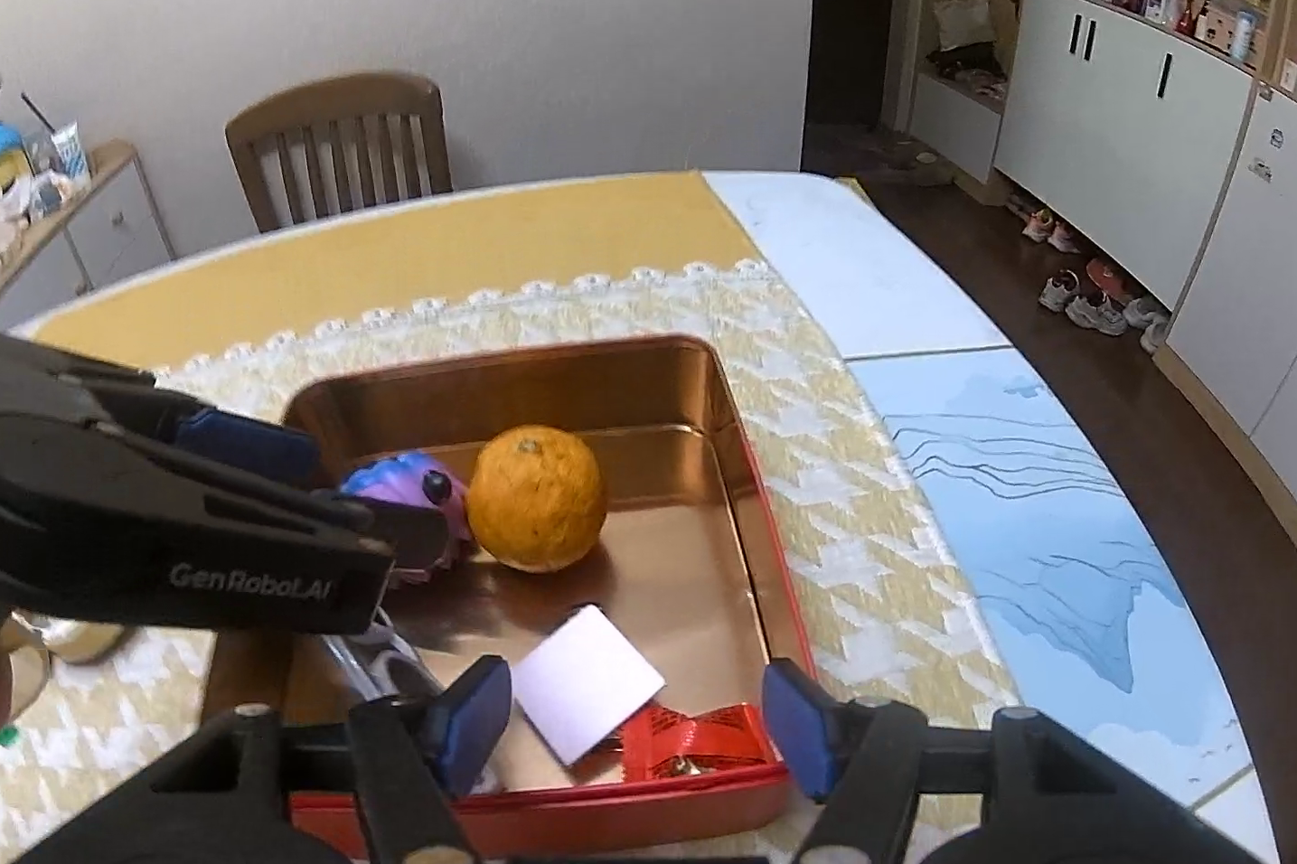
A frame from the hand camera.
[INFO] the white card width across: 0.043m
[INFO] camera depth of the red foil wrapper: 0.194m
